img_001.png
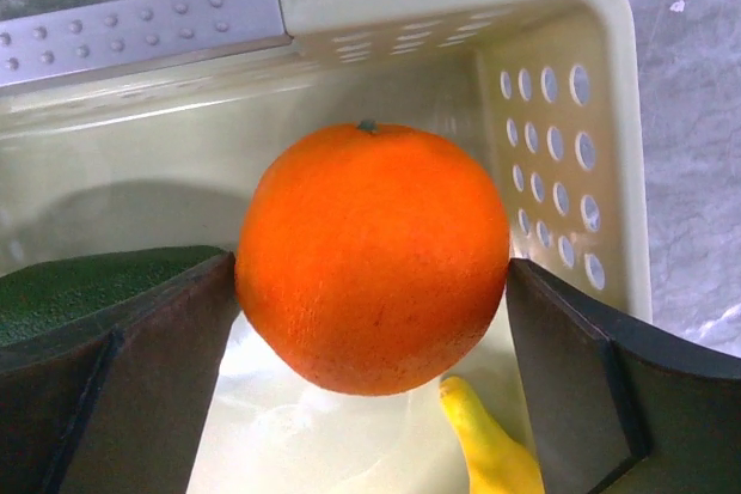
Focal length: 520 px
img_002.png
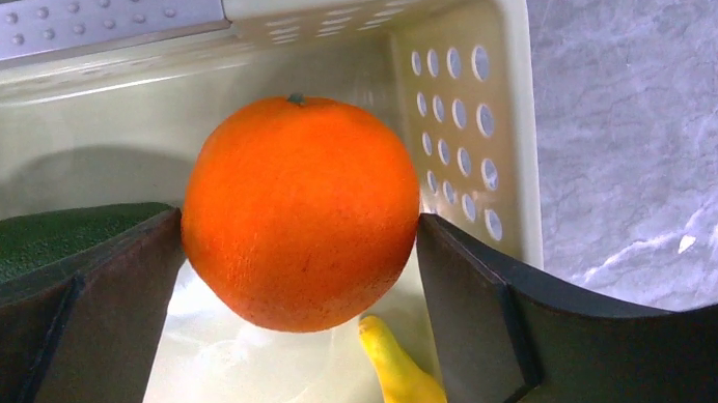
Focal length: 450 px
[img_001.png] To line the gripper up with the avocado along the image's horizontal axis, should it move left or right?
Left
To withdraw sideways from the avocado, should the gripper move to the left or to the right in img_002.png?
Right
